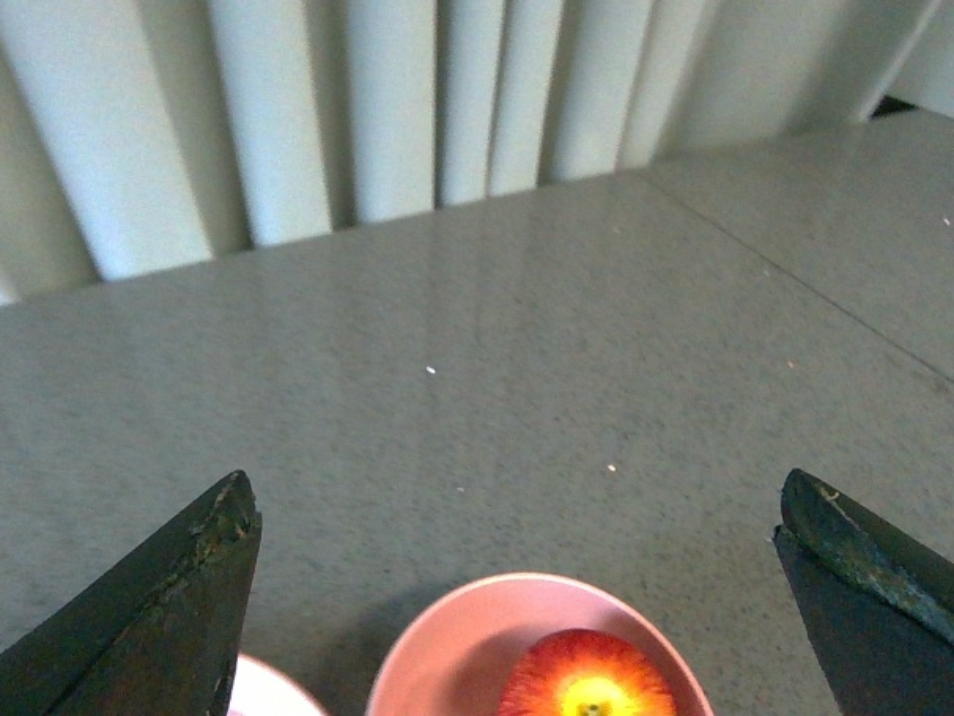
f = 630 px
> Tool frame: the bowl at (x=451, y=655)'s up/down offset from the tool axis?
From the hand camera's perspective, the bowl at (x=451, y=655) is offset from the gripper centerline by 18.0 cm down.
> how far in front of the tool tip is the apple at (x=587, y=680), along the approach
The forward distance from the fingertips along the tool axis to the apple at (x=587, y=680) is 6.4 cm.
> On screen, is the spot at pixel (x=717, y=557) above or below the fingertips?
The spot at pixel (x=717, y=557) appears below the fingertips in the picture.
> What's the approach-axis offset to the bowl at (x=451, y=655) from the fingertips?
In the pointing direction, the distance still to close between the jaws and the bowl at (x=451, y=655) is 8.9 cm.
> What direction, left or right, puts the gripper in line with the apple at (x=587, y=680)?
Measured against the claw, the apple at (x=587, y=680) lies right.
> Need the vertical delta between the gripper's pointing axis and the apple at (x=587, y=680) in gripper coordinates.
In tool coordinates, the vertical delta from the gripper's pointing axis to the apple at (x=587, y=680) is 15.9 cm down.
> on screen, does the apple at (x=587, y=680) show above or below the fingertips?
The apple at (x=587, y=680) appears below the fingertips in the picture.
